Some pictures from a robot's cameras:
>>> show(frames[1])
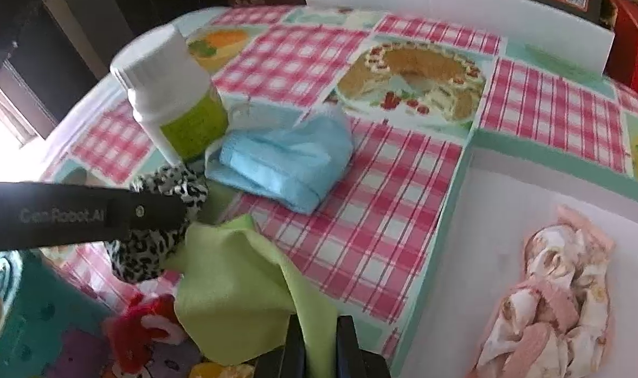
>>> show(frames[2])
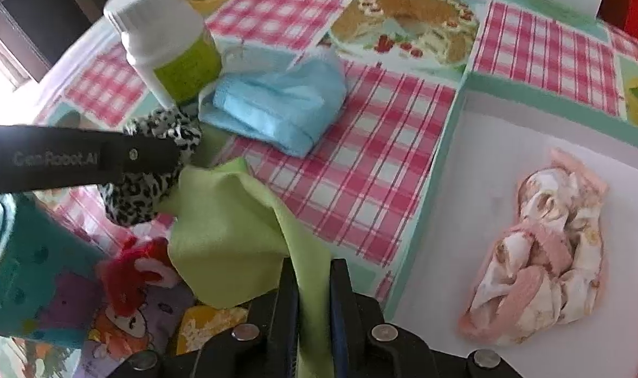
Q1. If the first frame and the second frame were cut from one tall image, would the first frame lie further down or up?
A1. Up.

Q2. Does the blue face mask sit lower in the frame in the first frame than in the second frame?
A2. Yes.

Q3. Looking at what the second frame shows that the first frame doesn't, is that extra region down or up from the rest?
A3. Down.

